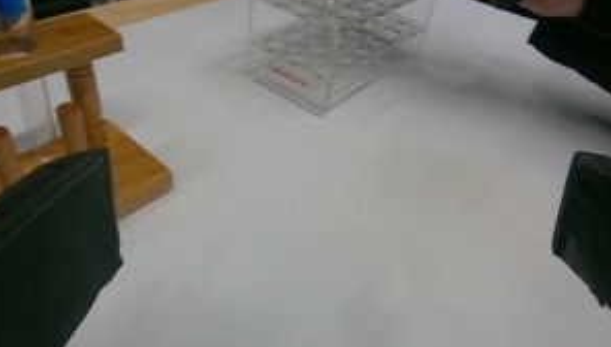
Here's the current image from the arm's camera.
The camera's distance to the spot at pixel column 172, row 112 comes out to 31.8cm.
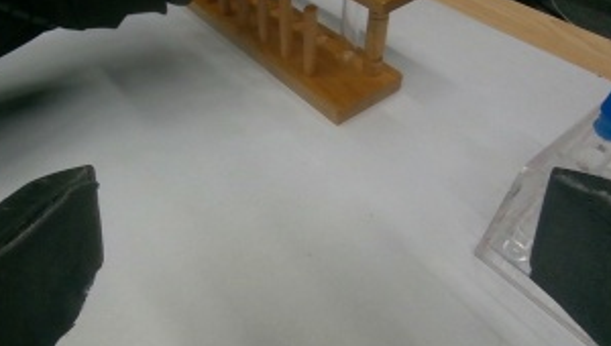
The camera's distance to the spot at pixel column 3, row 161 comes out to 29.5cm.
